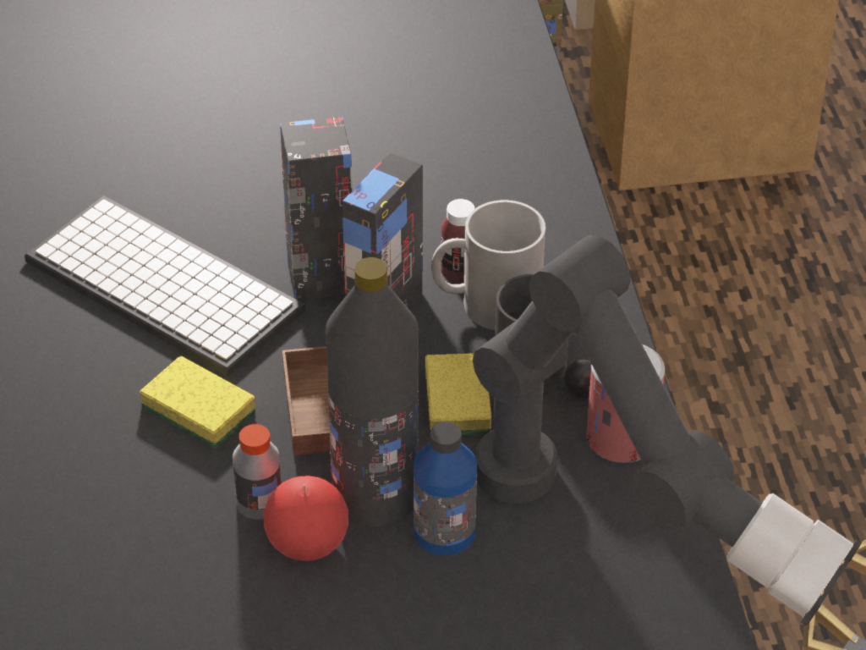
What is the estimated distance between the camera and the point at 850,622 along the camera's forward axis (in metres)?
3.20

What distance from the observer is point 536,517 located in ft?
7.57

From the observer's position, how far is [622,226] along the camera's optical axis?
3798 millimetres

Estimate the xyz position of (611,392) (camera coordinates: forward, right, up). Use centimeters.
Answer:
(206.4, 16.1, -6.1)

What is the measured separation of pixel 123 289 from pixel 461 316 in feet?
1.23

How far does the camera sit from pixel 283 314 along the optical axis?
249.8cm

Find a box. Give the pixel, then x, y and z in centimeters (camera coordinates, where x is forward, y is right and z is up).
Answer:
[315, 204], at (244.1, -12.5, 12.9)

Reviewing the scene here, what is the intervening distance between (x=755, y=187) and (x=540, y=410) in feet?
5.56

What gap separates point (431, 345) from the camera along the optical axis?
248.4 cm

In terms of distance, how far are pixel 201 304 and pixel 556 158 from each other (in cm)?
48.4

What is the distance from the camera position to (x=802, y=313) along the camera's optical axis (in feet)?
11.97

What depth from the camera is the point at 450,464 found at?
219.6cm

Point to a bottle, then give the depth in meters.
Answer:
(445,493), 2.205 meters

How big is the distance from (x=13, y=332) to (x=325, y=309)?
342mm

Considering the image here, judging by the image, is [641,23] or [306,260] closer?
[306,260]

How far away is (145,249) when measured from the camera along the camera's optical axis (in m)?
2.57

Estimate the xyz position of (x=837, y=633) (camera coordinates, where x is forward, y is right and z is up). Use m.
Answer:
(2.019, 0.357, -0.272)

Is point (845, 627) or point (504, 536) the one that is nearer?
point (845, 627)

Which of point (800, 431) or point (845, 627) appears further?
point (800, 431)
